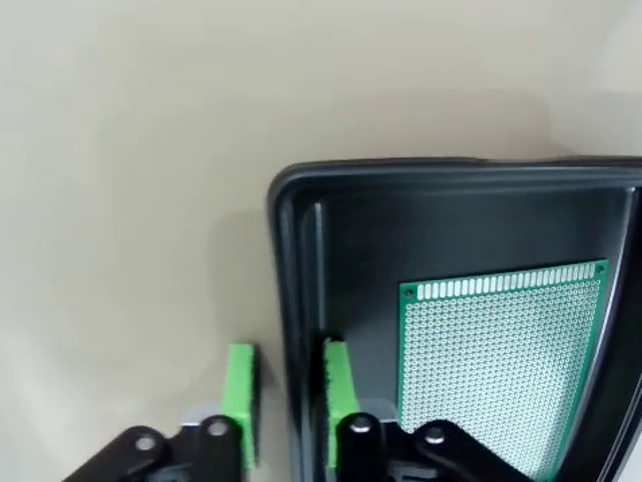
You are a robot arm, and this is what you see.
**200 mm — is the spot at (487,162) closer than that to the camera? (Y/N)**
Y

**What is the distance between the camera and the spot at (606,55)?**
134 mm

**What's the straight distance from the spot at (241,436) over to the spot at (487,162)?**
88 mm

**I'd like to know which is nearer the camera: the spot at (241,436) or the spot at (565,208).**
the spot at (241,436)

